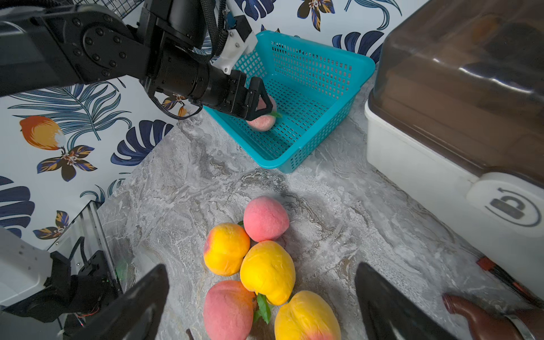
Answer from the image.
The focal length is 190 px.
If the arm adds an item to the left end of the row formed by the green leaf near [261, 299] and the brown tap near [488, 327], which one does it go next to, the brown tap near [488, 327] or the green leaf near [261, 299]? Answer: the green leaf
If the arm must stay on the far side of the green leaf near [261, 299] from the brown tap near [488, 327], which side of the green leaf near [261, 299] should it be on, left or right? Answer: left
